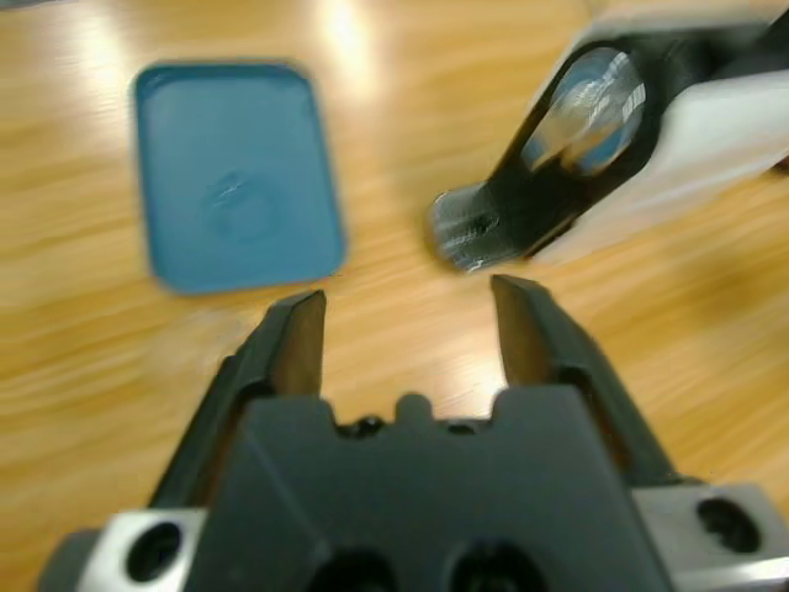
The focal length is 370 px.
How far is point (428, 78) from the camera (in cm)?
41.0
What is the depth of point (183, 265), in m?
0.32
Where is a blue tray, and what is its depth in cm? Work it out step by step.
Position in the image: (239, 200)
Opposite edges: (140, 183), (326, 161)
Size in pixels = √((326 - 140)² + (183 - 161)²) = 187 px
Real size ≈ 16.6 cm
Distance from the camera = focal length × real size / size in pixels = 370 × 16.6 / 187 = 32.8 cm
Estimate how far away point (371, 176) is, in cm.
37.2
